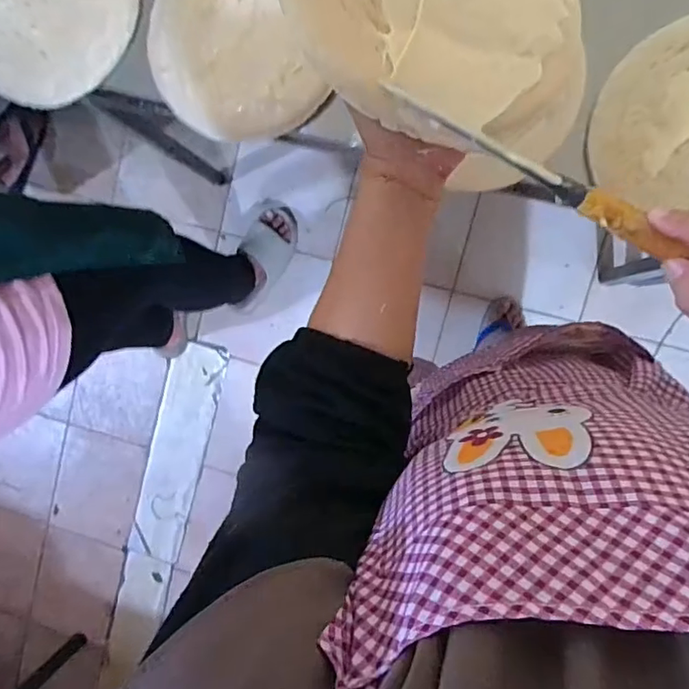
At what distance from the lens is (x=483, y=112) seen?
319 mm

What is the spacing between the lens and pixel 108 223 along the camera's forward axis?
78.3cm

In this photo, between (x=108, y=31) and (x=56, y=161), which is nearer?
(x=108, y=31)

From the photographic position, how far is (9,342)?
58.4 cm

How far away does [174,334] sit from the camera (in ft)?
4.59

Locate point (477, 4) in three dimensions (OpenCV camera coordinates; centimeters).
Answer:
(8.3, -20.8, 33.9)

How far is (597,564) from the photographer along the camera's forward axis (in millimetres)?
169

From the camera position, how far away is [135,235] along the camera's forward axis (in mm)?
836

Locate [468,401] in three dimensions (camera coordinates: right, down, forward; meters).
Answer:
(0.098, 0.046, 0.419)

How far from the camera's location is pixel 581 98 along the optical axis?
1.646 feet

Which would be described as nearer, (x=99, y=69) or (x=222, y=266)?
(x=99, y=69)

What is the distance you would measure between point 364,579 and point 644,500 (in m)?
0.11

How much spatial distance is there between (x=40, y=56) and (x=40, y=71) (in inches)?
0.59

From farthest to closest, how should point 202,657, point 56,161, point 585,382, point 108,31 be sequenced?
point 56,161, point 108,31, point 585,382, point 202,657

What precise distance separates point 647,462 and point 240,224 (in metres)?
1.29

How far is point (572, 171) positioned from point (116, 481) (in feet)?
4.93

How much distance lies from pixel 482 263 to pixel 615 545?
1.16 meters

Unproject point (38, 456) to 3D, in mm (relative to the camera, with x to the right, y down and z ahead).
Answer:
(-867, 324, 1542)

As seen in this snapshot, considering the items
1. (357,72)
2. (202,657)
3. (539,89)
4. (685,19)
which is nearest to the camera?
(202,657)

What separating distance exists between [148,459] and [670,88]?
4.759 feet

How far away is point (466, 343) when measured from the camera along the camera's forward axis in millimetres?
1300

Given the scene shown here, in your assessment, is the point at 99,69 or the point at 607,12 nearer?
the point at 607,12

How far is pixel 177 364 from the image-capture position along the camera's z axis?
144.4cm
